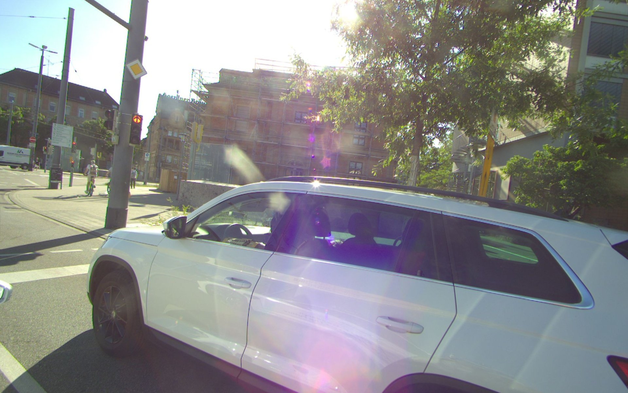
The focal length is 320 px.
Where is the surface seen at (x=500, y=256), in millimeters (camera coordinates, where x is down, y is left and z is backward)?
(259, -978, -1703)

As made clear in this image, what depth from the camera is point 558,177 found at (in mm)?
18832

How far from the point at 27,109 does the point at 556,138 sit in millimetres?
93077

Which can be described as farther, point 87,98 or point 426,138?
point 87,98

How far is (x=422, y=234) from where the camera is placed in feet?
6.08

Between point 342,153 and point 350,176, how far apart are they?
2.34 meters

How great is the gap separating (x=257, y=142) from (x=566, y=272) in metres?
32.3

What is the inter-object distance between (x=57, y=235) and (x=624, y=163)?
24.3m

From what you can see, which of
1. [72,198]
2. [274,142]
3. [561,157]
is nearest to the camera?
[72,198]

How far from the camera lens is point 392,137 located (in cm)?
566

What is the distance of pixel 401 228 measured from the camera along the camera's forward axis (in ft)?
6.06

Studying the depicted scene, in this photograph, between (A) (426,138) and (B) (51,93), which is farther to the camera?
(B) (51,93)

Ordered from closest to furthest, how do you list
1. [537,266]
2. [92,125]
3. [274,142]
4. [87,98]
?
[537,266] < [274,142] < [92,125] < [87,98]

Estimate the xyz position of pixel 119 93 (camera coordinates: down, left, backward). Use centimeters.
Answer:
(-295, 536, -885)

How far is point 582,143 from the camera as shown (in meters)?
3.53

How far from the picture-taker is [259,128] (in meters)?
33.4

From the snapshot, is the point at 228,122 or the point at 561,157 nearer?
the point at 561,157

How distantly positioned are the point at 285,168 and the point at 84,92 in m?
72.4

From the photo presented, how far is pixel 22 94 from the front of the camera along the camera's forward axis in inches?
2668

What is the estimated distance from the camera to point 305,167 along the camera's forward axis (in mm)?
31435

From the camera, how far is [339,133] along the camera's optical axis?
6389mm

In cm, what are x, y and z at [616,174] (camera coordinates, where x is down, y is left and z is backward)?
(-152, -1556, -1672)

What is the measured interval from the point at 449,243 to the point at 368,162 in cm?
3209
